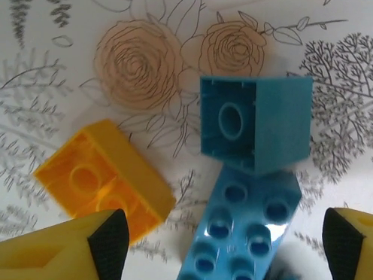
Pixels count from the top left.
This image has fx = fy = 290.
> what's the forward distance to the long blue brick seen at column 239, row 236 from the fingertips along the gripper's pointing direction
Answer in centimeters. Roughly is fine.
Approx. 1 centimeter
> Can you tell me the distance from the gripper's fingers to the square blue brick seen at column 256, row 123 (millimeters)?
Approx. 33 millimeters
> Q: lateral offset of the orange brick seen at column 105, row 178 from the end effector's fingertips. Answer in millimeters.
Left: 46 millimeters
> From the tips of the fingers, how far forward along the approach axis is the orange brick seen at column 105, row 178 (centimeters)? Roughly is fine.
Approx. 2 centimeters
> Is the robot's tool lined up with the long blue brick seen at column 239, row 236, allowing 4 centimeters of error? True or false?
True
